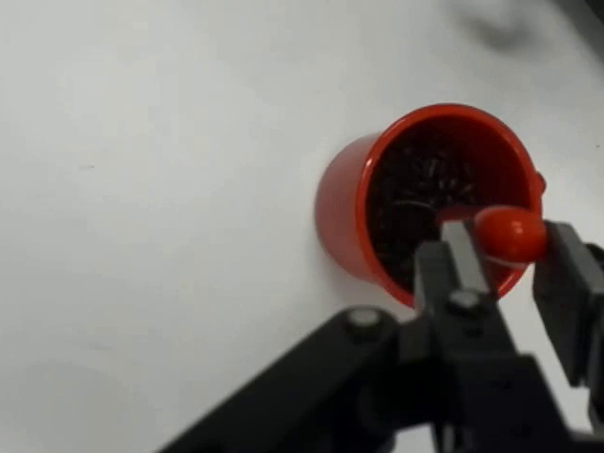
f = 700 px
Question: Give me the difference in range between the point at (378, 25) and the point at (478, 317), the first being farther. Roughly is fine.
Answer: 10 in

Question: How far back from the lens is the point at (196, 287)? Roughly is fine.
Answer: 14 in

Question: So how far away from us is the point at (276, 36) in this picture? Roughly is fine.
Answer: 14 in

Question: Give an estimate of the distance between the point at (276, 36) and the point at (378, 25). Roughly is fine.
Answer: 2 in

